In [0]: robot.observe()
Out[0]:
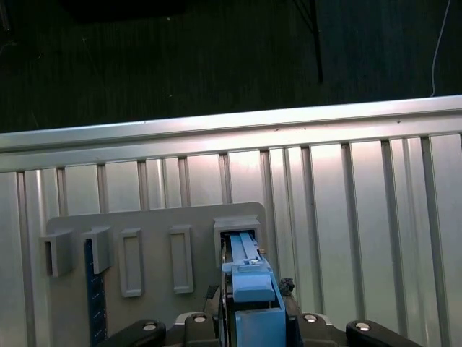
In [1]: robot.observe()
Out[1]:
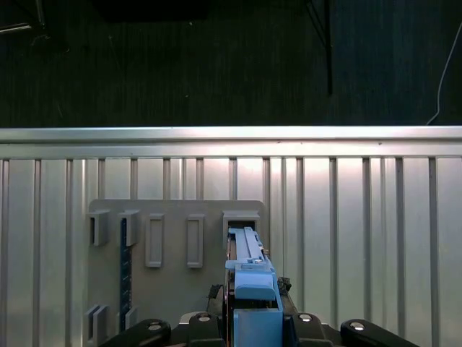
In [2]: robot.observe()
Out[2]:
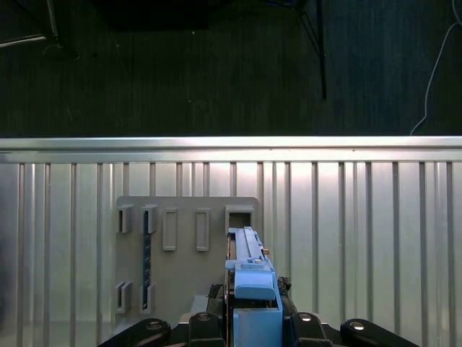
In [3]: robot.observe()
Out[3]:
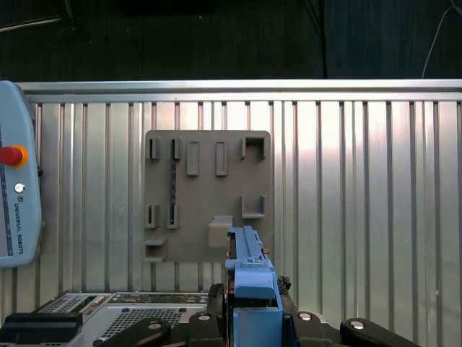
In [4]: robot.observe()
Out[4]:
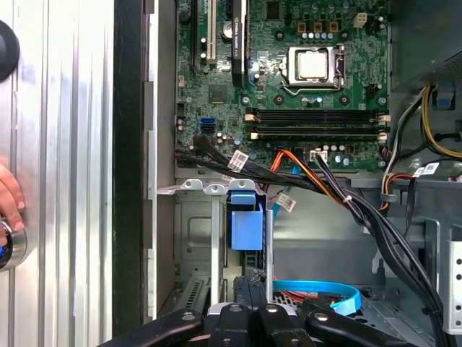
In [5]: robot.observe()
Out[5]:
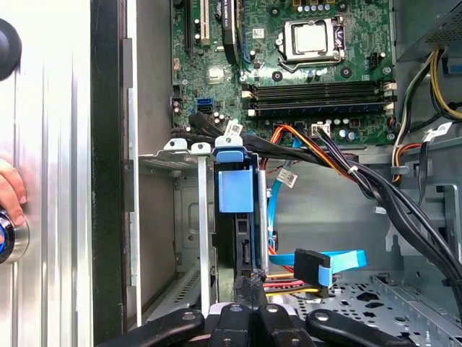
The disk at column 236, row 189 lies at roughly eighteen centimetres from the camera.
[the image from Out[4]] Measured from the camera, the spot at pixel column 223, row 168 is twenty-seven centimetres away.
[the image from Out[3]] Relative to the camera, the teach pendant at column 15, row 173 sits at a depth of forty-four centimetres.
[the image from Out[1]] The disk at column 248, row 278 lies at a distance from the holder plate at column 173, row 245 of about twenty-one centimetres.
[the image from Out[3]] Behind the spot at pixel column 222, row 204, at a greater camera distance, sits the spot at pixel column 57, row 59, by eighty-four centimetres.
